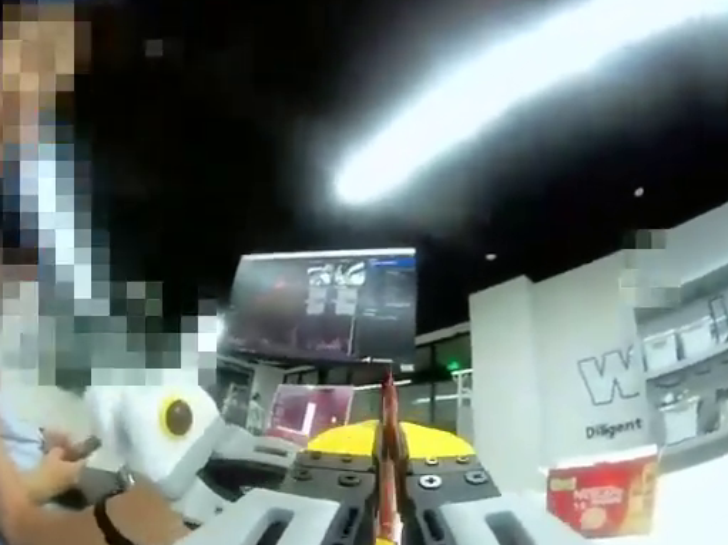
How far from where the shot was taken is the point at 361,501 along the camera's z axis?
5.3 centimetres

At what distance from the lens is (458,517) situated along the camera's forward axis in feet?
0.167

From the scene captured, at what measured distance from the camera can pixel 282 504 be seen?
1.96 inches

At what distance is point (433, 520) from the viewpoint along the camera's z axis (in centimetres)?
5.2

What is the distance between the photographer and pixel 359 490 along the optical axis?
5.6 centimetres

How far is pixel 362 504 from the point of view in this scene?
53mm
